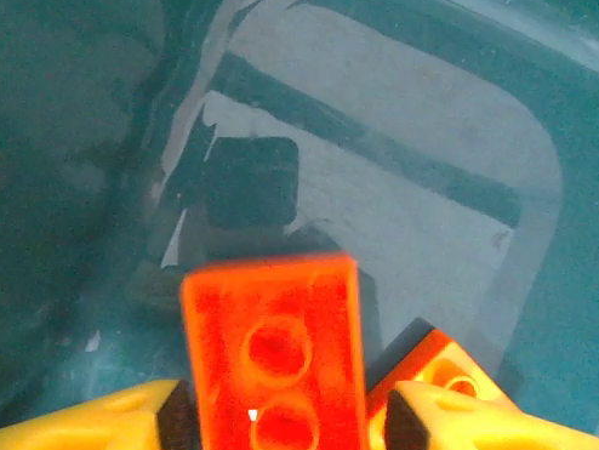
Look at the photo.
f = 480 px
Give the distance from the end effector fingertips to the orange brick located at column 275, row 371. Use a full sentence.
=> The separation between the fingertips and the orange brick located at column 275, row 371 measures 0.4 inches.
